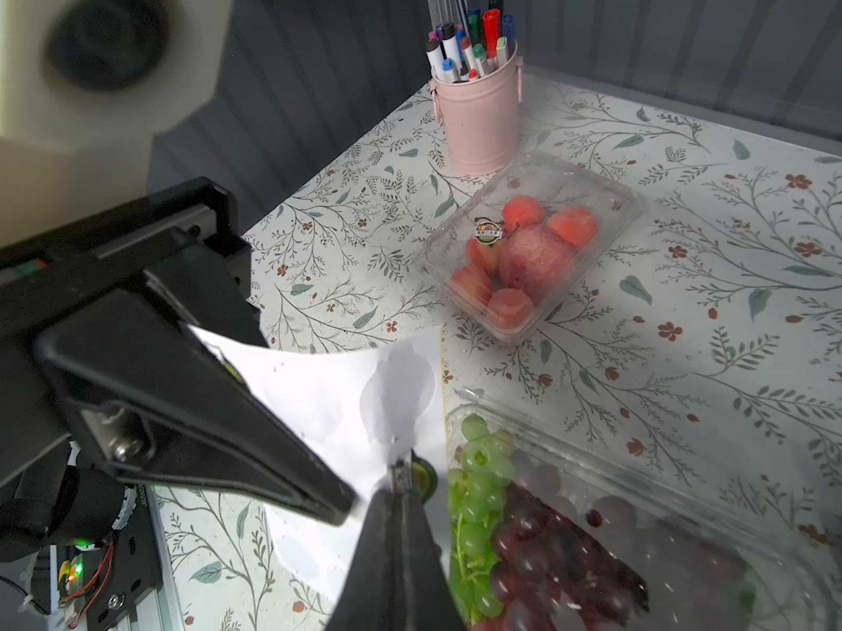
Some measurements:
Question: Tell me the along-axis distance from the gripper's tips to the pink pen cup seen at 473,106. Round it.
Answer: Roughly 39 cm

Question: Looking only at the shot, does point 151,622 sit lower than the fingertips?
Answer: Yes

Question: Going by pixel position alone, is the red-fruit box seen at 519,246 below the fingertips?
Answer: No

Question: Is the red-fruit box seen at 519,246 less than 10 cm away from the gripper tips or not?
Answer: No

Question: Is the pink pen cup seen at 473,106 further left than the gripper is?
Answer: No

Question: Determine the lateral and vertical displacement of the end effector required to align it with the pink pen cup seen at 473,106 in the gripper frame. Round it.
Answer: Right 8 cm, up 10 cm

